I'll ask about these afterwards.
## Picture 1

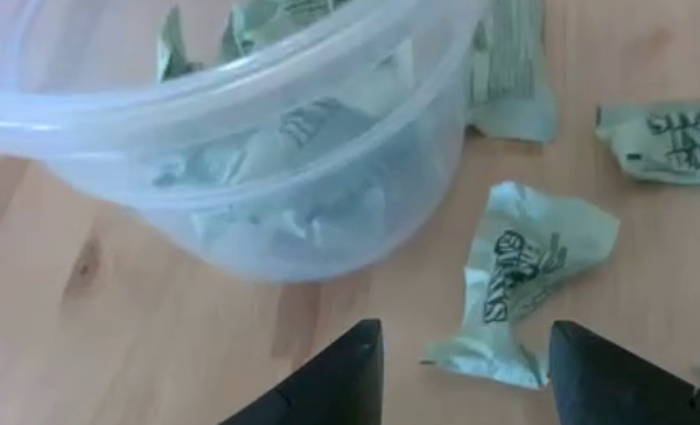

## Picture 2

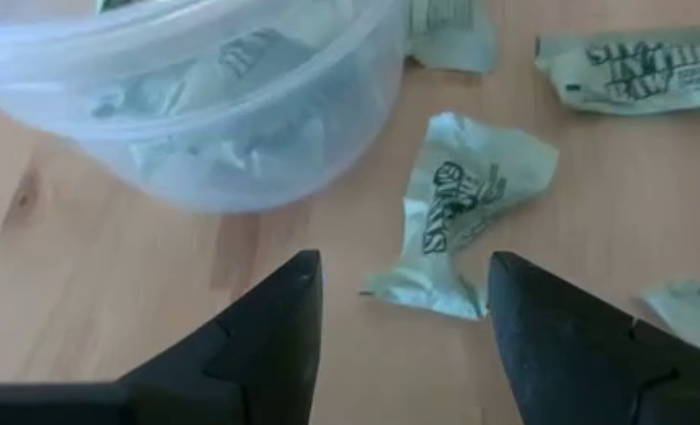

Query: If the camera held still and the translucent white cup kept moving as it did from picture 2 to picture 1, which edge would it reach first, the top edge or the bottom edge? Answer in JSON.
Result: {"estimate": "the bottom edge"}
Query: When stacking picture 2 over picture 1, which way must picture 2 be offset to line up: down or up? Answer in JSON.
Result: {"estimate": "down"}
